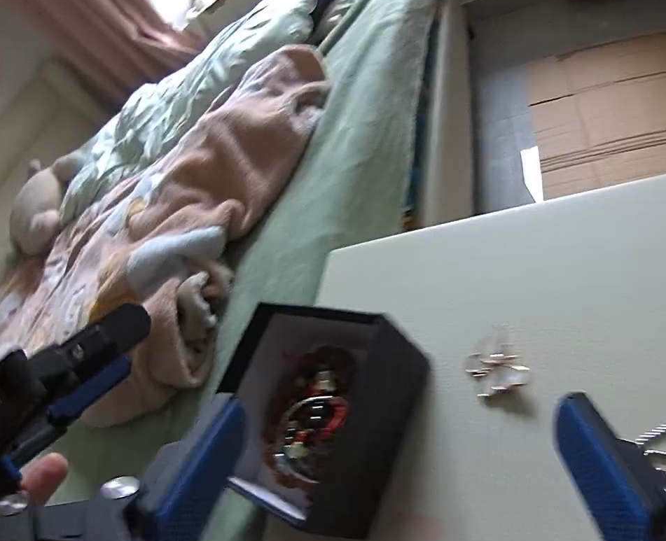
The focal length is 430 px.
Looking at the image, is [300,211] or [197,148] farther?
[197,148]

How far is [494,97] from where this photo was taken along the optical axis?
3.579 feet

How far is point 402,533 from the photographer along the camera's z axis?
0.643 ft

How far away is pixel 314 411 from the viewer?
226mm

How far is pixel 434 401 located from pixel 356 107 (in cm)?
41.0

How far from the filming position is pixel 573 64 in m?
0.975

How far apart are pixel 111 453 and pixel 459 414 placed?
0.403 meters

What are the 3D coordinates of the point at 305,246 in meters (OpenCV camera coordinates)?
(-0.025, -0.022, 0.395)

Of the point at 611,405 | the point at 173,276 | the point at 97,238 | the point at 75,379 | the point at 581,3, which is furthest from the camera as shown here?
the point at 581,3

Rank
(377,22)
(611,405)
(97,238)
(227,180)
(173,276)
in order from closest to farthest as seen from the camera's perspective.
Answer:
1. (611,405)
2. (173,276)
3. (227,180)
4. (97,238)
5. (377,22)

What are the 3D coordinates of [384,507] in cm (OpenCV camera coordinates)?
(2.4, 13.0, 21.1)

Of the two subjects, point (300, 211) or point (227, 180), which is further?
point (227, 180)

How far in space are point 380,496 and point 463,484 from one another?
0.048 m

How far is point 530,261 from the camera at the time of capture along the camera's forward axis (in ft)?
0.797

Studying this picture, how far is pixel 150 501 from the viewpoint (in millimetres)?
70

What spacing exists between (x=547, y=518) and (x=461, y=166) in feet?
2.282

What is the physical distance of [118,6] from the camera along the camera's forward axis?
1549mm

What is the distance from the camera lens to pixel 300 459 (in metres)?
0.217

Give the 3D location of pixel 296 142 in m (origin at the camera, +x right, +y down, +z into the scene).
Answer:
(-0.046, -0.151, 0.496)

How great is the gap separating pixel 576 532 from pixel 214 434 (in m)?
0.165

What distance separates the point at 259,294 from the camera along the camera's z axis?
0.395 meters

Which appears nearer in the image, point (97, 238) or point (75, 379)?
point (75, 379)

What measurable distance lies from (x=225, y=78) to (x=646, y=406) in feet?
2.814
